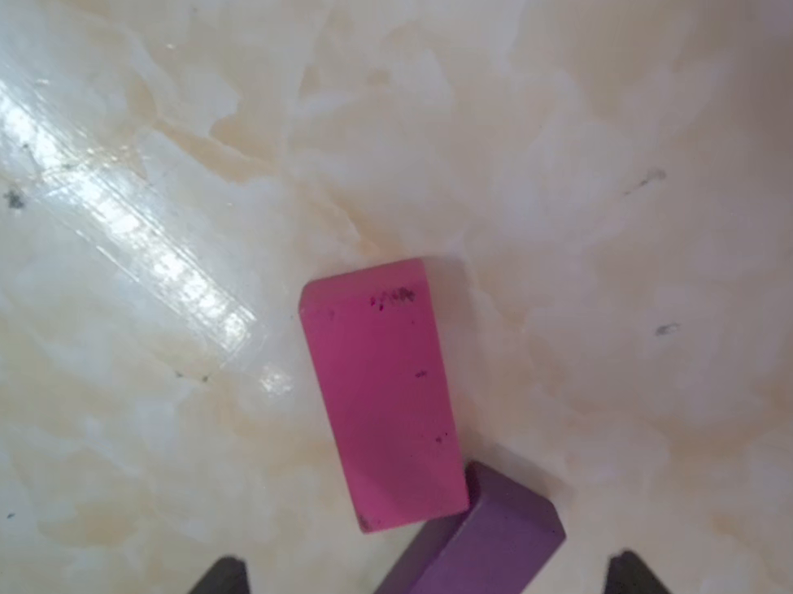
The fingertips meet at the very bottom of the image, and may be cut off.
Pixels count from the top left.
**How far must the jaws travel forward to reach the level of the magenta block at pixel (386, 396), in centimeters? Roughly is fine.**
4

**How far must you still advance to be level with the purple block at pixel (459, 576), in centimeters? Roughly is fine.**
3

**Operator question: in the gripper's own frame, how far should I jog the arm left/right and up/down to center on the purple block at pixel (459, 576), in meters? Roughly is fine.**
0.01 right, 0.04 down

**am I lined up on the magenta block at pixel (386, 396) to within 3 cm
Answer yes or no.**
yes

